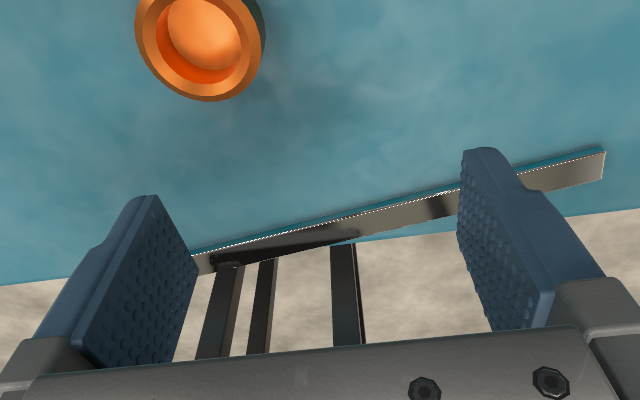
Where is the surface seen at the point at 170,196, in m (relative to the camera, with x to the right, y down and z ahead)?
(-0.120, -0.003, 0.314)

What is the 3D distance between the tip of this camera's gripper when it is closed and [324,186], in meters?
0.178

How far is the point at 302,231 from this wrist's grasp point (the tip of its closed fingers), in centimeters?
19.8

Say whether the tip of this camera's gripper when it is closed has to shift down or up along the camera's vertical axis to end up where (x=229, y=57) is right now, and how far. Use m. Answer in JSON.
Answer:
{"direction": "up", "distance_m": 0.093}

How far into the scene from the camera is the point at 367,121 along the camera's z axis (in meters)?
0.272

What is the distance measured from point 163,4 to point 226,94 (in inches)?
2.14

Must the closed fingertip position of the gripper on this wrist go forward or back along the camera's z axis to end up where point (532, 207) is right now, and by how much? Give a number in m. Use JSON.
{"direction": "back", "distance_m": 0.041}

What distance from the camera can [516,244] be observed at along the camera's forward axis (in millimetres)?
84

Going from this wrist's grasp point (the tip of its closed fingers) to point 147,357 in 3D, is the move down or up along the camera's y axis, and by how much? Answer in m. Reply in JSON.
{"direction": "down", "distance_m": 0.038}

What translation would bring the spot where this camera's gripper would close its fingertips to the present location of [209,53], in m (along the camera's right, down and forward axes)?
(-0.066, -0.095, 0.107)

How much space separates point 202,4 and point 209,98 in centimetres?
5.2

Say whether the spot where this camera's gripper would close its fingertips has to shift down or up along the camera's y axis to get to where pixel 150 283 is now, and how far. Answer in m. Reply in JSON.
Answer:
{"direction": "down", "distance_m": 0.019}

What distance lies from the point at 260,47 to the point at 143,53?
0.064m

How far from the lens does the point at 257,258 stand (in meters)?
0.348

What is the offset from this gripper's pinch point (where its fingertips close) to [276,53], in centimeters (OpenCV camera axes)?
(-2.5, -9.7, 11.0)

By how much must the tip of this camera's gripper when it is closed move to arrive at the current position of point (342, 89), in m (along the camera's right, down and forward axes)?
(0.017, -0.079, 0.126)

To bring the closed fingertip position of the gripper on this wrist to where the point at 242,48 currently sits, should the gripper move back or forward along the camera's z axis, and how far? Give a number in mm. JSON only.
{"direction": "forward", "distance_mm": 83}

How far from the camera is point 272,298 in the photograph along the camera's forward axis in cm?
60.0

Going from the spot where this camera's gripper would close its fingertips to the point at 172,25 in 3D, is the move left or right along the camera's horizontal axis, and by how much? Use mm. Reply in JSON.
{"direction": "left", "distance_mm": 84}

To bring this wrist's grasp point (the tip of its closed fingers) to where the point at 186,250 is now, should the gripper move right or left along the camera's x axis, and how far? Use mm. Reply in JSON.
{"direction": "left", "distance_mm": 45}
